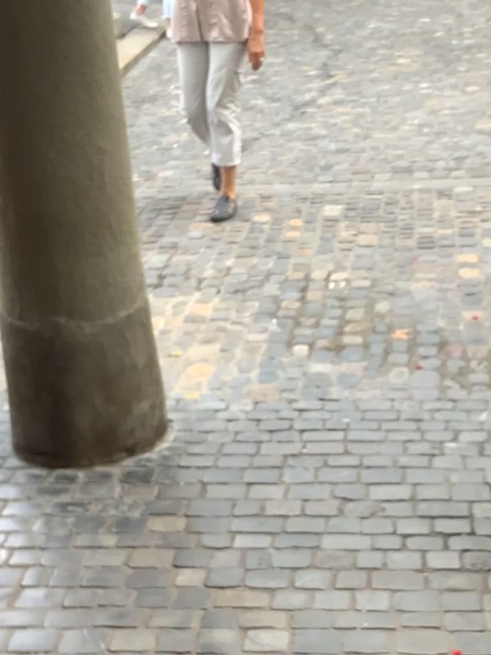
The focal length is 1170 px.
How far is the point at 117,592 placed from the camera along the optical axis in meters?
2.68

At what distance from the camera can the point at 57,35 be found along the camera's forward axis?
9.80 feet

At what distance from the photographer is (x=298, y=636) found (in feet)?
8.08

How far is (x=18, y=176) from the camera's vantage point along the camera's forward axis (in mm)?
3095

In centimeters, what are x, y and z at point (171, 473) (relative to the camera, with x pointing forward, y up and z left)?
(326, -40, 20)

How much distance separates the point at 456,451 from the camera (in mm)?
3262

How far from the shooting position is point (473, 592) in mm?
2563

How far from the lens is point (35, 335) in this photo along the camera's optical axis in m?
3.25

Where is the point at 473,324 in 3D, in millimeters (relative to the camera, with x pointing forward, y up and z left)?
(4196, 10, -820)

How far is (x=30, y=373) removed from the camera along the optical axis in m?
3.31

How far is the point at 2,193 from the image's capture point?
3.12 metres
